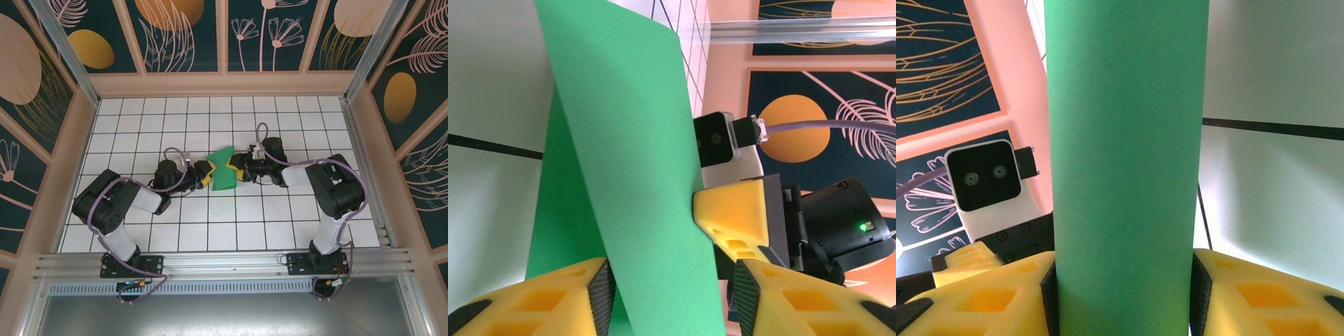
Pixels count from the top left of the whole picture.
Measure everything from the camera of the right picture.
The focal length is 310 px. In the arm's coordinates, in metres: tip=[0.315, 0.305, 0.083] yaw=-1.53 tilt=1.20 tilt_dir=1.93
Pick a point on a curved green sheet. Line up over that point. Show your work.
Curved green sheet: pixel (1126, 115)
Where the gripper would land: (1303, 191)
Offset right in the image ~ -0.004 m
Offset up in the image ~ 0.052 m
Image right, in the arm's axes = (cos(yaw), sin(yaw)) = (cos(-1.53), sin(-1.53)) = (0.041, -0.999)
Image up, in the arm's axes = (-sin(yaw), cos(yaw)) = (0.999, 0.041)
Move = offset right * image right + offset up * image up = -0.004 * (0.041, -0.999) + 0.052 * (0.999, 0.041) = (0.052, 0.006) m
Target = tip + move = (0.315, 0.305) + (0.052, 0.006) = (0.367, 0.311) m
Length of the move = sqrt(0.052**2 + 0.006**2) = 0.052 m
Lined up already (within 0.02 m)? 0.052 >= 0.02, so no
